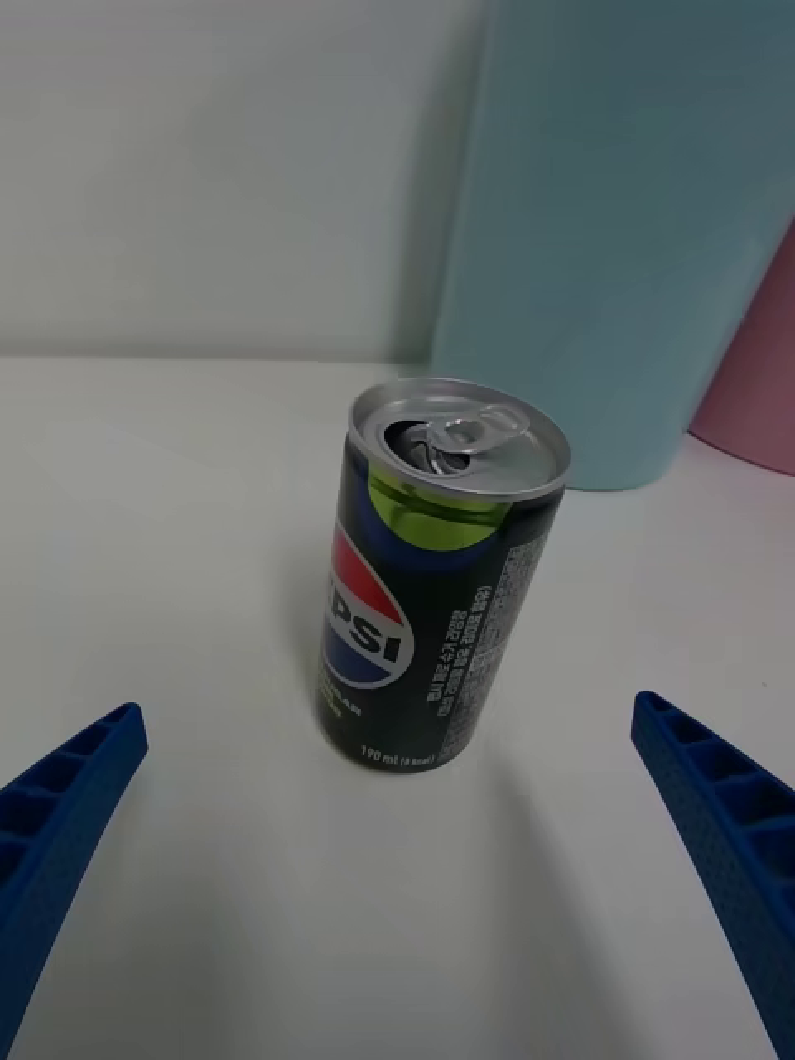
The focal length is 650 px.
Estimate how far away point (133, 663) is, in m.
0.210
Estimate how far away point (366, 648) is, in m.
0.164
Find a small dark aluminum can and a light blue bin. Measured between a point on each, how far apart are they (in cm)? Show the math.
Small dark aluminum can: at (443, 578), depth: about 14.4 cm
Light blue bin: at (630, 217), depth: about 26.1 cm
Offset in the image plane: about 16.1 cm
Depth offset = 26.1 - 14.4 = 11.7 cm
Total distance = sqrt(offset in the image plane^2 + depth offset^2) = sqrt(16.1^2 + 11.7^2) = 19.9 cm
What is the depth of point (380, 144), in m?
0.351
